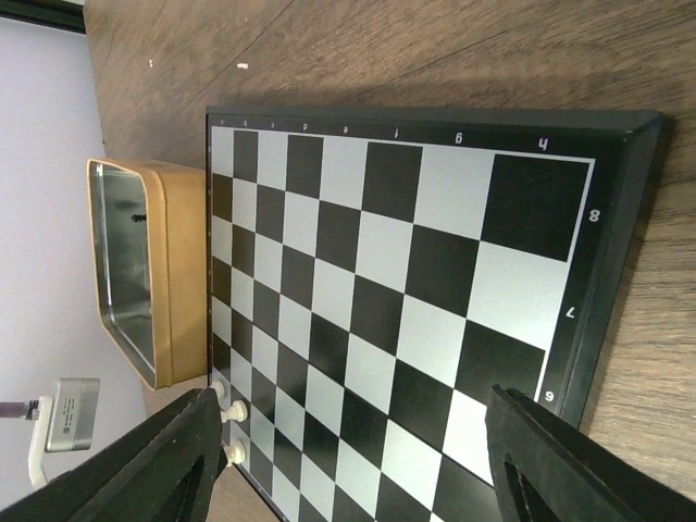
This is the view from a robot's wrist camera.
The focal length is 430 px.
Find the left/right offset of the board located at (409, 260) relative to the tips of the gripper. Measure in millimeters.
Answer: 25 millimeters to the right
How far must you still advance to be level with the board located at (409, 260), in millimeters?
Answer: 95 millimeters
